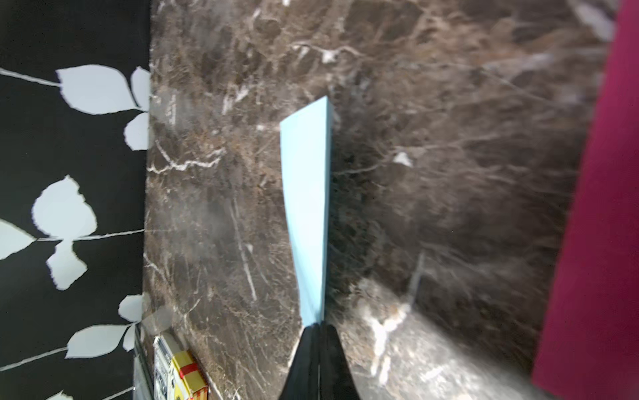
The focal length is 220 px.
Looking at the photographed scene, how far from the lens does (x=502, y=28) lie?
0.266ft

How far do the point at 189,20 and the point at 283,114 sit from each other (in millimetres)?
215

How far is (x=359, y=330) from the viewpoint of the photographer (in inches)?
4.93

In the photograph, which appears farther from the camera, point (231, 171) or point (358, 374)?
point (231, 171)

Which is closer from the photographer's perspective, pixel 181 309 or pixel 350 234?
pixel 350 234

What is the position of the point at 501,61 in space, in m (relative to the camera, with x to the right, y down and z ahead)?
(0.068, -0.049, 0.082)

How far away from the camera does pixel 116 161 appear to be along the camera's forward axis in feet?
1.376

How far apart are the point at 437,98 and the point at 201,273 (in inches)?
10.92

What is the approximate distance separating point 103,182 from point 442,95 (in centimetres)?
55.2

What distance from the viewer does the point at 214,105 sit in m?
0.229

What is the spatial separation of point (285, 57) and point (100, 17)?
420mm

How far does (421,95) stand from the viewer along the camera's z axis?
100mm

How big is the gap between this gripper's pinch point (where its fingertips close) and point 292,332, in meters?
0.078

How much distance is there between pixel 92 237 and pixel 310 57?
1.743ft

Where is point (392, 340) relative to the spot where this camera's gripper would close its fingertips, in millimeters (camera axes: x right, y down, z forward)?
(38, 13, 17)

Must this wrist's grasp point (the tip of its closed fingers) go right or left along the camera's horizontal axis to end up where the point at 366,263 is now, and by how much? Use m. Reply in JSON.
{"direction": "right", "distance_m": 0.026}

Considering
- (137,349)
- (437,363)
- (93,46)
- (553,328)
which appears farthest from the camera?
(137,349)

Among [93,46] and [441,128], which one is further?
[93,46]

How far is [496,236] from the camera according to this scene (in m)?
0.084

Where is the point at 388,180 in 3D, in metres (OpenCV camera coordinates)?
(0.036, -0.012, 0.111)

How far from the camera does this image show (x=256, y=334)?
193mm

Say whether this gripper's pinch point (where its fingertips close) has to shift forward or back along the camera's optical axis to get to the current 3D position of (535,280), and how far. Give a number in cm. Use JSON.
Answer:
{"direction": "back", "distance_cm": 1.7}

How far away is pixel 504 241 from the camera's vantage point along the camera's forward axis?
83 millimetres

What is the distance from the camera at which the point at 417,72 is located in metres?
0.101

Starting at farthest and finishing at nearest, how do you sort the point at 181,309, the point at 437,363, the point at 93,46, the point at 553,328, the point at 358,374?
the point at 93,46
the point at 181,309
the point at 358,374
the point at 437,363
the point at 553,328

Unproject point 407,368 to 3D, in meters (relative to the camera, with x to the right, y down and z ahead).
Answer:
(0.044, 0.074, 0.108)
